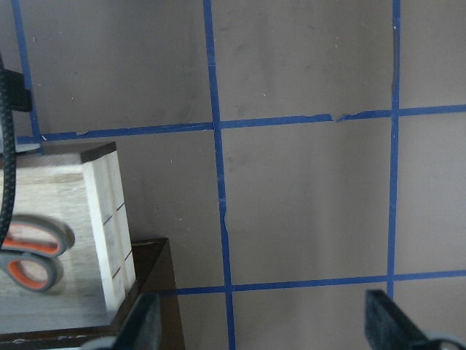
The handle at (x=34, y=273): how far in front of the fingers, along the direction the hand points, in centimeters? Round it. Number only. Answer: 18
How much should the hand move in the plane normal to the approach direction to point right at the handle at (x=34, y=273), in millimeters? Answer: 219 left, then 61 down
